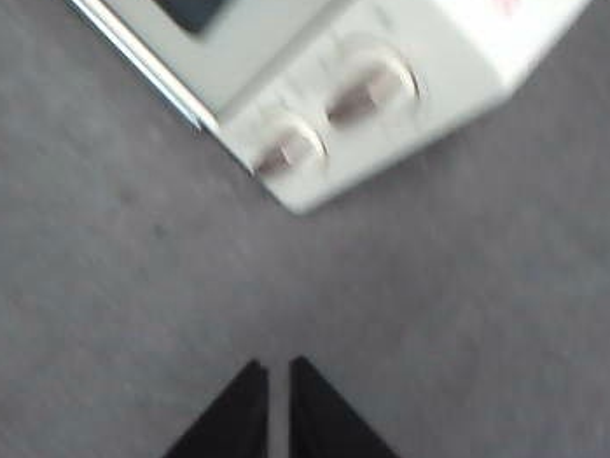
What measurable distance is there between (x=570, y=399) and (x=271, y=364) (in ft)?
0.672

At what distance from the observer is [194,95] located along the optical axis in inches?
15.98

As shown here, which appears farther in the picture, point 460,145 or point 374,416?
point 460,145

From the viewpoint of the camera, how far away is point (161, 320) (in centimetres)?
40.4

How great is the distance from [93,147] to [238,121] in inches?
3.25

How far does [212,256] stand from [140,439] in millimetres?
101

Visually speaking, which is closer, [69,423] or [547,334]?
[69,423]

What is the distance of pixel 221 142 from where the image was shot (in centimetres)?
44.4

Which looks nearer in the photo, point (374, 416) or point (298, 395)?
point (298, 395)

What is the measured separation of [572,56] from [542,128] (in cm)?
7.2

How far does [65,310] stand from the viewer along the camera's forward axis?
1.257 ft

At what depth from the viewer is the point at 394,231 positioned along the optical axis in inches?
18.98

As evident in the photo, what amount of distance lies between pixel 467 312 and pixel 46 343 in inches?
9.89

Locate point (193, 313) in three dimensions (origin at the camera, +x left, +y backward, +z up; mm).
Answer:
(59, -412, -44)

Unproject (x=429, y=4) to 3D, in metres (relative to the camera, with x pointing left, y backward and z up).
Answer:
(-0.042, -0.265, 0.076)

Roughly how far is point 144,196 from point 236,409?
0.326 meters

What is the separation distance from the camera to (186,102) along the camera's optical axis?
407 millimetres

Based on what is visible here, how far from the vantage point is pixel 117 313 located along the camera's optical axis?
39.4 cm

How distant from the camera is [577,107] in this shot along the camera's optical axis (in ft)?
1.896

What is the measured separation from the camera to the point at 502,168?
0.532 m

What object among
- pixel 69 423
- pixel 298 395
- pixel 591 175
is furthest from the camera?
pixel 591 175

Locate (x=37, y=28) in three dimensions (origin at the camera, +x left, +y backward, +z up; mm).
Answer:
(143, -412, 107)

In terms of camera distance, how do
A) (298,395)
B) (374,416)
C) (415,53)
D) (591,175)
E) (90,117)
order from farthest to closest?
(591,175) → (374,416) → (90,117) → (415,53) → (298,395)
